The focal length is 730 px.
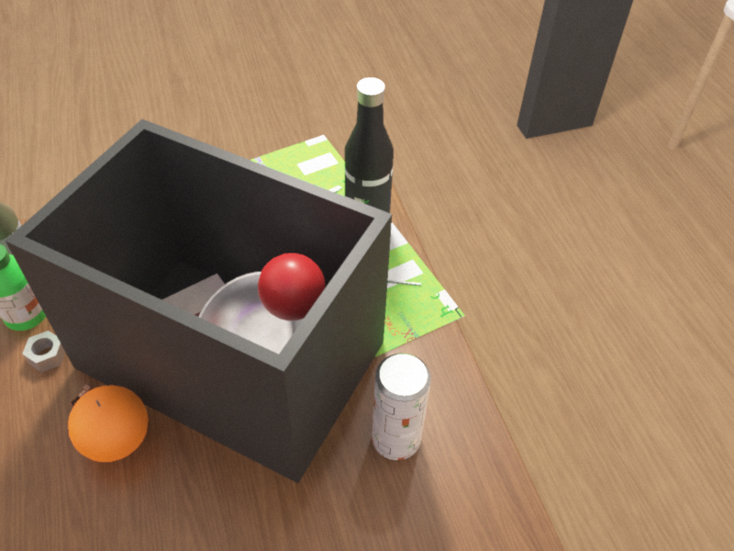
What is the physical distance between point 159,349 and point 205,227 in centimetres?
21.6

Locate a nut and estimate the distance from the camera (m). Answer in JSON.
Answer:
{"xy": [41, 344], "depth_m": 0.857}

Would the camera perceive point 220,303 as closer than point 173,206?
Yes

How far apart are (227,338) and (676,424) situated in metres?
1.298

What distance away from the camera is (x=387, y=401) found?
2.270 ft

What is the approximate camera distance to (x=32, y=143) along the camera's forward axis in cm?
214.0

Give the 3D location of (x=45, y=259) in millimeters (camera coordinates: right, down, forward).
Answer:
(-291, -15, 663)

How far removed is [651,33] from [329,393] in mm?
2309

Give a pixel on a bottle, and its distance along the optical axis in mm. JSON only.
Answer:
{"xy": [369, 151], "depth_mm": 859}

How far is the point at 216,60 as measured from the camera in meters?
2.418

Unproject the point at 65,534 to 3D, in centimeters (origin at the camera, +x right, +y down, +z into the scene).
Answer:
(-29.9, 25.7, 72.7)

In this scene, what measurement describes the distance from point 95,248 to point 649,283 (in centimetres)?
146.8

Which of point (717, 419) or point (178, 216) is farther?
point (717, 419)

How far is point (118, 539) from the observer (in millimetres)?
725

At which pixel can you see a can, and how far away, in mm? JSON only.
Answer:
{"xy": [400, 405], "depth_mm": 688}

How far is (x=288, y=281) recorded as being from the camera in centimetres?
69.6

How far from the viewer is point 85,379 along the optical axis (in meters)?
0.839

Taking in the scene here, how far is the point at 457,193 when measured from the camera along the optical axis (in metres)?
2.045

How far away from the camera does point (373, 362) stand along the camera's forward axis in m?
0.861

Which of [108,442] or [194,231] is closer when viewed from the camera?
[108,442]
